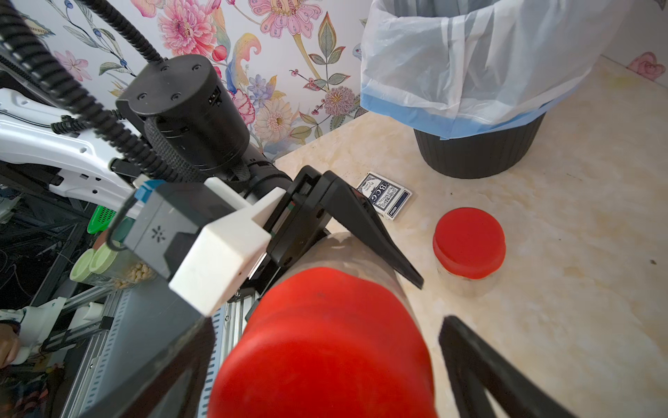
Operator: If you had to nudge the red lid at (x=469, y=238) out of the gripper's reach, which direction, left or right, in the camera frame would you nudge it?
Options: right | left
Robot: right
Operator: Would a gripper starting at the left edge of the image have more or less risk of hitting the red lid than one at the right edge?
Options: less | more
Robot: less
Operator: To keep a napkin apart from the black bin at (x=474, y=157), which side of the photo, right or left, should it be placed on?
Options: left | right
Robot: left
